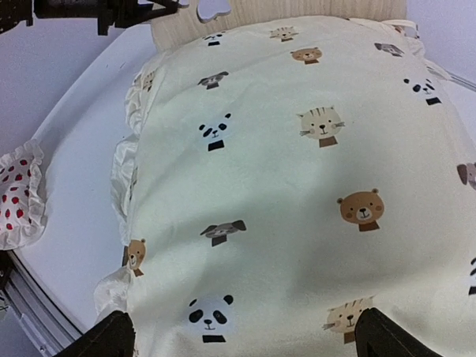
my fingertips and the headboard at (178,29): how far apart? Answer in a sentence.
The gap between the jaw tips and the headboard is about 39 cm.

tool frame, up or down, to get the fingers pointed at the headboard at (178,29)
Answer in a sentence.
To aim directly at the headboard at (178,29), the end effector must shift, in its own frame, up.

